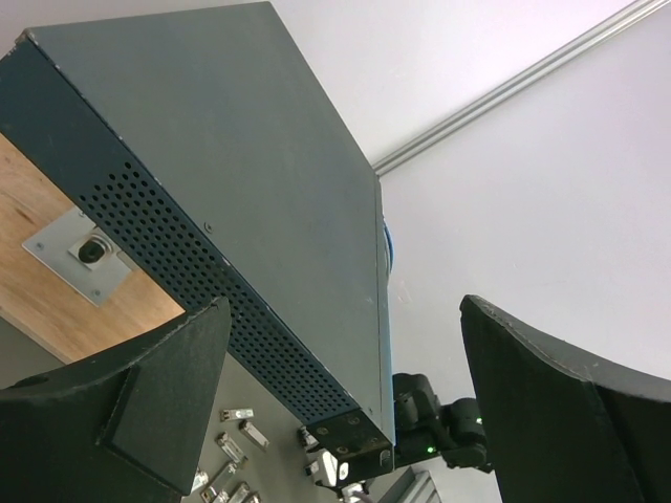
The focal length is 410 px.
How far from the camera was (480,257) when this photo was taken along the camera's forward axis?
957 millimetres

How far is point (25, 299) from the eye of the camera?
404 millimetres

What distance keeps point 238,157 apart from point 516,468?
218mm

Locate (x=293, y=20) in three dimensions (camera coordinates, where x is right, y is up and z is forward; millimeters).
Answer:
(-76, 366, 641)

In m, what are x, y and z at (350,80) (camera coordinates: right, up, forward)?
(0.019, 0.341, 0.810)

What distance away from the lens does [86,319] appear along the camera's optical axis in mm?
447

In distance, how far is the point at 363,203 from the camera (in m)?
0.487

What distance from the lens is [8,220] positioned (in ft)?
1.395

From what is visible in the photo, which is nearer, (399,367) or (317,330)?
(317,330)

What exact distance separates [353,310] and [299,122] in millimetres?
200

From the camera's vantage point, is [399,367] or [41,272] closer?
[41,272]

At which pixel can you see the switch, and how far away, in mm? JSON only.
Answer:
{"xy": [241, 158], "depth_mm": 258}

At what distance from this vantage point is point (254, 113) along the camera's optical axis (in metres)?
0.307

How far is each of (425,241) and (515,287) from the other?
0.772 feet

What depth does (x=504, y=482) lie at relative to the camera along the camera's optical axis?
0.352 ft

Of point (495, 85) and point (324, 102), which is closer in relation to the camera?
point (324, 102)

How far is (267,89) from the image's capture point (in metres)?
0.360

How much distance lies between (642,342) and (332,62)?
0.806 m
